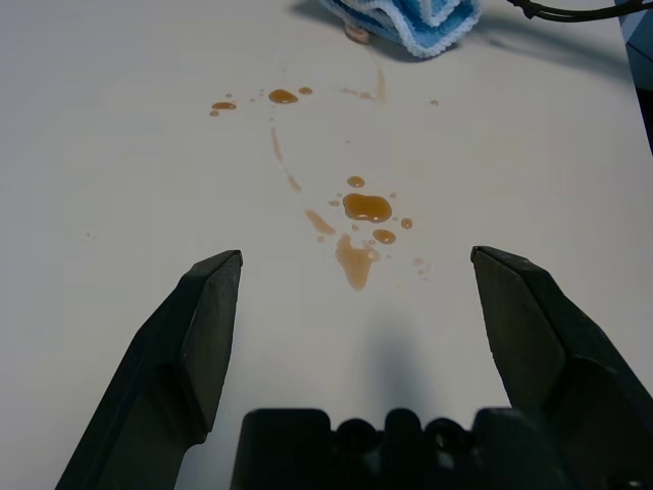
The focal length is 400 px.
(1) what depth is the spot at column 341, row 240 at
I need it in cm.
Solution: 22.0 centimeters
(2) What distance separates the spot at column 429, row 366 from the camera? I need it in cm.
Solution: 17.9 centimeters
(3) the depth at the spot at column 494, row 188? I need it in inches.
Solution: 10.4 inches
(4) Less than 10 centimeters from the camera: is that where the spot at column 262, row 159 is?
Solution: No
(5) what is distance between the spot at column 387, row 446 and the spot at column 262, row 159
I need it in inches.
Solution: 8.6 inches
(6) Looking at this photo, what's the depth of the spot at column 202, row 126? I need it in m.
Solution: 0.270 meters
